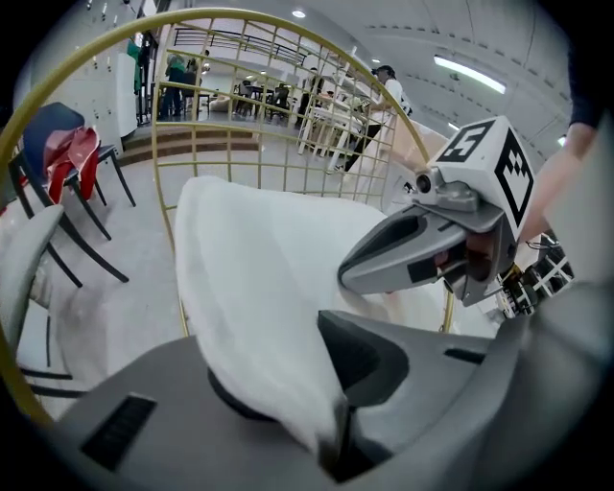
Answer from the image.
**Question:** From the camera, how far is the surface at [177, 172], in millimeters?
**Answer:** 971

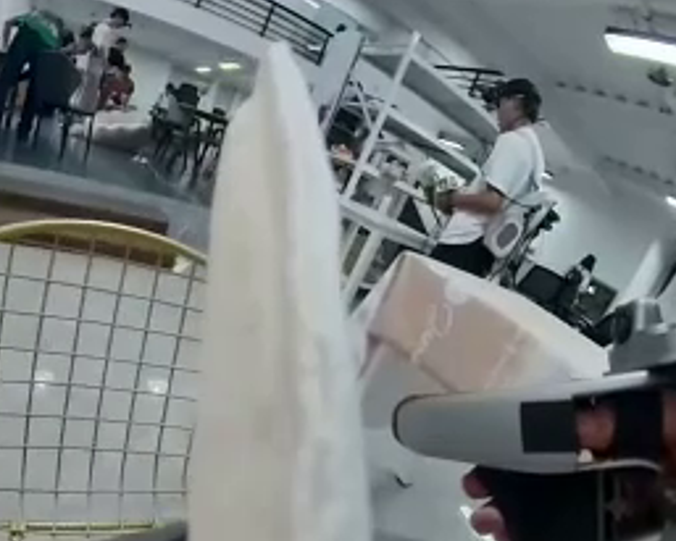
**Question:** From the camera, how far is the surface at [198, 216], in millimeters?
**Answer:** 2842

